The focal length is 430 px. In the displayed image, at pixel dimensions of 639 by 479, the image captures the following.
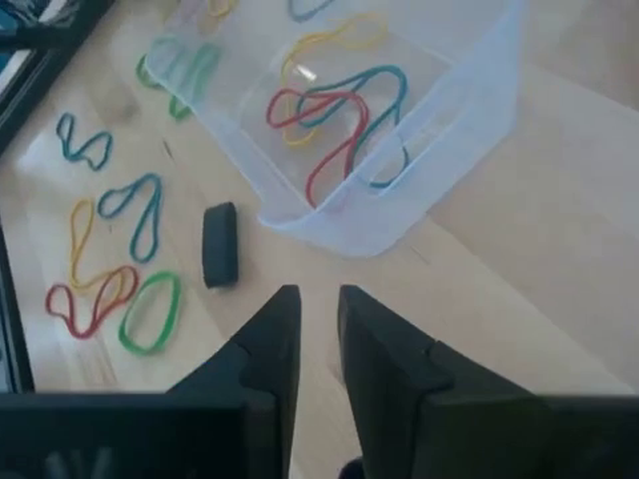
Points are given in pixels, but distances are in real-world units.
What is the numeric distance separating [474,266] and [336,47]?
0.599 feet

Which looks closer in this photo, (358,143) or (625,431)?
(625,431)

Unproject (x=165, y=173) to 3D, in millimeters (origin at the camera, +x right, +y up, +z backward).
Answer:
(-131, 56, -357)

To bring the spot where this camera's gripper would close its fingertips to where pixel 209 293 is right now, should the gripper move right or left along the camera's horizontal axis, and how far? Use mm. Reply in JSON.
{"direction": "left", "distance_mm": 76}

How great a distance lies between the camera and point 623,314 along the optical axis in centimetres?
18.3

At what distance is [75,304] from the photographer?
0.362 metres

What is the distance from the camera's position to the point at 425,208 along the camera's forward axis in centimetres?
23.6

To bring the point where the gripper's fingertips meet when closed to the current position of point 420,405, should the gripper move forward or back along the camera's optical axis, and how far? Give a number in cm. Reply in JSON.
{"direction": "back", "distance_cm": 4.4}

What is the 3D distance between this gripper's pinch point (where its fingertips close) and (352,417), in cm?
13.1

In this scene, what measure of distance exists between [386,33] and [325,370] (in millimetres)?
214

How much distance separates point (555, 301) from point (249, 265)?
0.171 metres

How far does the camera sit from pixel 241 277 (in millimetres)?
281

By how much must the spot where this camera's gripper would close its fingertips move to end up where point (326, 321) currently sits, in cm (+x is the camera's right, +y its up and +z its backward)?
(0.3, -2.7, -13.3)

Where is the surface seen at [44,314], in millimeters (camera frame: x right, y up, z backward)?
(-257, -70, -380)

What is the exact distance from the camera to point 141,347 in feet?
0.999

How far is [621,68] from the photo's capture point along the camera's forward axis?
0.698 ft

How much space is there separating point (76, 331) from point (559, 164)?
0.364 m

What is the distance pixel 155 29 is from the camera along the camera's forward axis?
0.442 meters

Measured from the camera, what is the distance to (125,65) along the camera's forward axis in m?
0.449

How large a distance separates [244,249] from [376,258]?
0.094 metres

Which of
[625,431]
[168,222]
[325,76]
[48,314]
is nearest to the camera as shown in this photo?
[625,431]

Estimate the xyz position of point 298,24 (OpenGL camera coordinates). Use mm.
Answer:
(-16, 166, -332)

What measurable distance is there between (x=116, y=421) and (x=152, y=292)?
307 mm

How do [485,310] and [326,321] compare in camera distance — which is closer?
[485,310]

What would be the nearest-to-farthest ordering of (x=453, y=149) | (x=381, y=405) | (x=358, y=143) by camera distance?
(x=381, y=405), (x=453, y=149), (x=358, y=143)

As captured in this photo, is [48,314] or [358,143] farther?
[48,314]

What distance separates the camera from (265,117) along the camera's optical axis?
315 millimetres
